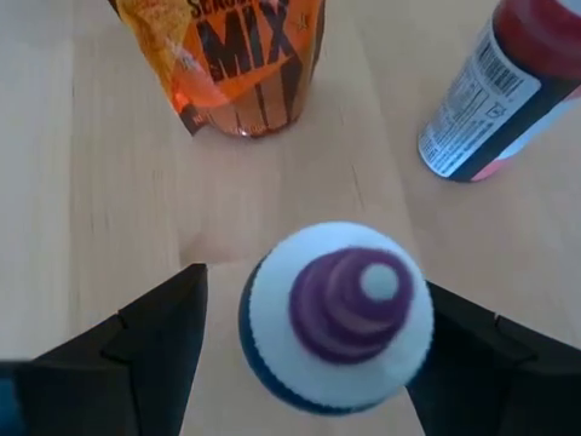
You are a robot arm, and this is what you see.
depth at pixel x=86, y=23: 8 in
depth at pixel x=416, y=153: 7 in
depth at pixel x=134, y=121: 7 in
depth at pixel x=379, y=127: 7 in
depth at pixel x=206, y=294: 4 in
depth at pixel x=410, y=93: 7 in
